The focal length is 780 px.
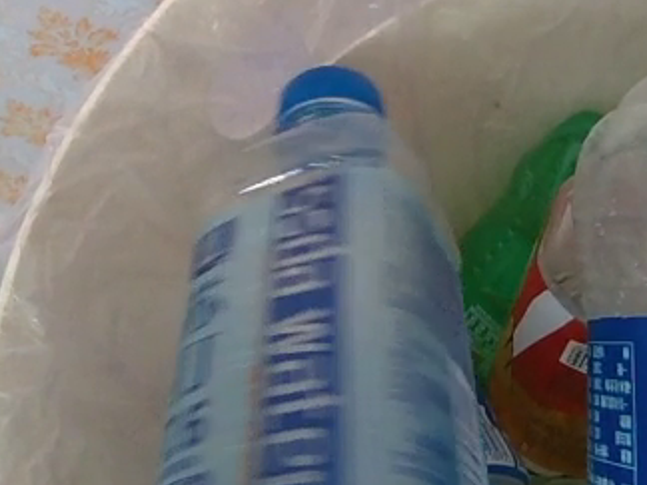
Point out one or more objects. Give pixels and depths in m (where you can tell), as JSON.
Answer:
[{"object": "pale liner", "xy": [78, 292], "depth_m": 0.185}, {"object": "blue-capped bottle", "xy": [298, 412]}]

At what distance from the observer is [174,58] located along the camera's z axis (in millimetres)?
205

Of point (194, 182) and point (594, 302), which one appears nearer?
point (594, 302)

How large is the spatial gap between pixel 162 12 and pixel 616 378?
13.8 centimetres

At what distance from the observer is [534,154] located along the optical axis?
0.962ft

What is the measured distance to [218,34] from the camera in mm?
211

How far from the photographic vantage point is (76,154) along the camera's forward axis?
18.8 centimetres

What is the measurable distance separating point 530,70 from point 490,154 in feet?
0.130

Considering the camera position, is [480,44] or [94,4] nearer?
[480,44]

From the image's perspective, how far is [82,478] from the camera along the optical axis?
0.555 ft

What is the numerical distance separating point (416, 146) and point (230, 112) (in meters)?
0.084

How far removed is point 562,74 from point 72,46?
0.954ft

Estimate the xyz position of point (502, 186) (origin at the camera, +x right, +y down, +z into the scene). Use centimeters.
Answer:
(7.0, -2.2, 31.0)

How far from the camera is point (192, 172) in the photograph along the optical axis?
0.732ft

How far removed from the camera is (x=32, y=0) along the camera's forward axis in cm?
41.5

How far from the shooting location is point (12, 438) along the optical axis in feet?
0.514

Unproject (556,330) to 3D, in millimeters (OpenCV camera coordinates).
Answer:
(56, 21, 190)

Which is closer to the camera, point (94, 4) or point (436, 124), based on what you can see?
point (436, 124)
